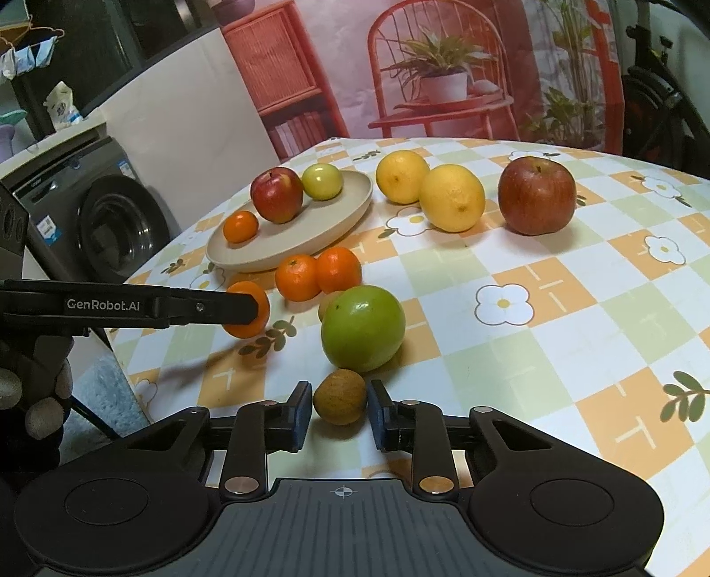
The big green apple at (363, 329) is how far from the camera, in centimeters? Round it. About 17 cm.
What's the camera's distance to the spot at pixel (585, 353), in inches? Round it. About 6 in.
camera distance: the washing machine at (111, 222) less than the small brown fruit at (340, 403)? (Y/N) N.
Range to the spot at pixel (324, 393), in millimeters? About 135 mm.
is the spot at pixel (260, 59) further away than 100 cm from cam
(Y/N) N.
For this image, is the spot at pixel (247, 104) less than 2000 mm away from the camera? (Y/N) Y.
